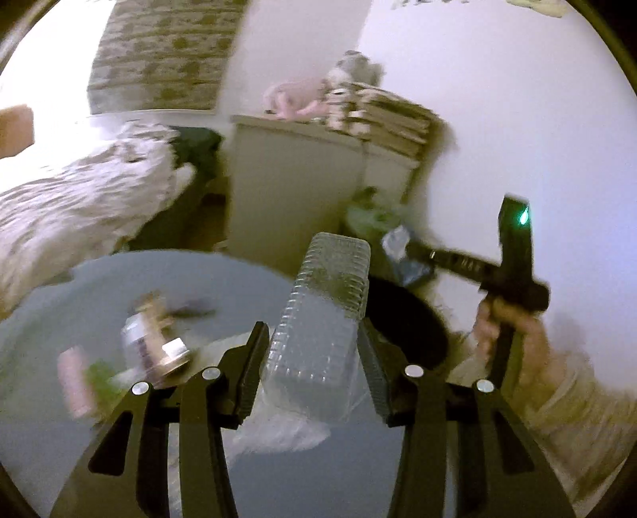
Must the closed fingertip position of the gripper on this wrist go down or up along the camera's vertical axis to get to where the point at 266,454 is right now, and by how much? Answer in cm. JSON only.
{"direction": "down", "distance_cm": 12.1}

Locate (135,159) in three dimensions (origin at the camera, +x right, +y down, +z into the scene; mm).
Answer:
(-956, -577, 971)

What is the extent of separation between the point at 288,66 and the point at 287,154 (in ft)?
4.305

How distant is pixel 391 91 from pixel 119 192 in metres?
1.206

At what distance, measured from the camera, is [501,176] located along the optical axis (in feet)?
1.500

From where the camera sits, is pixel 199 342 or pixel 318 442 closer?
pixel 318 442

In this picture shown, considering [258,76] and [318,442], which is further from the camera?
[258,76]

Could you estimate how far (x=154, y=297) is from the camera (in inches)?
9.20

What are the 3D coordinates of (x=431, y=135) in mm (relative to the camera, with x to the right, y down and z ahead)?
(414, -458, 697)

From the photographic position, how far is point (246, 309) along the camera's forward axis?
0.959ft

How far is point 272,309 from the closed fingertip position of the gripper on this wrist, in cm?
18.3

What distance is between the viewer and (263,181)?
66.4 centimetres

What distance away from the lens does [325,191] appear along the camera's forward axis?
71.8 centimetres

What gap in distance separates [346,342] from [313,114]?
0.989 meters

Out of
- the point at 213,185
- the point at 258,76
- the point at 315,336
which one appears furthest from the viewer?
the point at 213,185

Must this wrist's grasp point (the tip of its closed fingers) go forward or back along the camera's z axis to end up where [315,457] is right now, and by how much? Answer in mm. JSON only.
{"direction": "forward", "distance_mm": 34}

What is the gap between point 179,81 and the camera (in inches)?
46.74

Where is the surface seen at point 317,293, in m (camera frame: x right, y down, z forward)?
(0.003, 0.016, 0.142)

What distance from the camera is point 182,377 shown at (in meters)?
0.191

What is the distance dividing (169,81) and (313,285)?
198.3 cm

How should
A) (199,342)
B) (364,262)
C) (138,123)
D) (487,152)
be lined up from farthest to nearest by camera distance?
(138,123) → (487,152) → (199,342) → (364,262)

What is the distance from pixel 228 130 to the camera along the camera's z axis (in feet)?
4.956

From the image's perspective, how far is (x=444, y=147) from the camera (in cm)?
64.6

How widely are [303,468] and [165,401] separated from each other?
0.510 feet

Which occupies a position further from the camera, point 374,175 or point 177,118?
point 177,118

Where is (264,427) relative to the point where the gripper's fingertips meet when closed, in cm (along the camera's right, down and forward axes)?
(-4.2, 10.6, 4.9)

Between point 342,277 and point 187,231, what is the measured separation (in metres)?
1.274
